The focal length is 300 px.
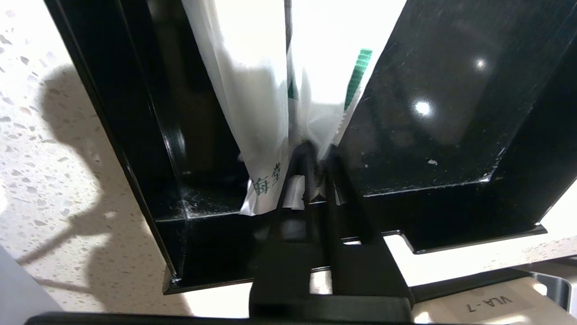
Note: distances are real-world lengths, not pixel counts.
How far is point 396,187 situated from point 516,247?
183 mm

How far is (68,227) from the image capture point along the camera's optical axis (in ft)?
0.556

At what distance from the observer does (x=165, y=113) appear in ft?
0.453

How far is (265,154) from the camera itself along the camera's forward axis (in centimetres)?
14.5

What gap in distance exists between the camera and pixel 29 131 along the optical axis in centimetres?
13.0

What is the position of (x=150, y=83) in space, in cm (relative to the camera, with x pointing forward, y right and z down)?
(13.0, -5.9, -3.4)

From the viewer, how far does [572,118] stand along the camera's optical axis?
0.150 m

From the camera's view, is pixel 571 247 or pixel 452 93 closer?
pixel 452 93

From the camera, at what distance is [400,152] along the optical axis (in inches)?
6.94

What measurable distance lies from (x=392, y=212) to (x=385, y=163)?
29 millimetres

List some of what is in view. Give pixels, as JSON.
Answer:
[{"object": "green-labelled packet", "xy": [328, 79]}, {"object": "plain long packet", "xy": [245, 88]}]

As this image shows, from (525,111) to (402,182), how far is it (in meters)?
0.079

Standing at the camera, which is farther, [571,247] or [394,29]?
[571,247]

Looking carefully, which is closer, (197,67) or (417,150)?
(197,67)

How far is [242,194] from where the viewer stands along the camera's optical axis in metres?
0.171

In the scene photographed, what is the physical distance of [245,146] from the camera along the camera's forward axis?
0.143 meters

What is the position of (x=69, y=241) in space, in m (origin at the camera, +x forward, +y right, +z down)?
(0.177, -0.130, 0.047)

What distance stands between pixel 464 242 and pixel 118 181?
0.623 ft
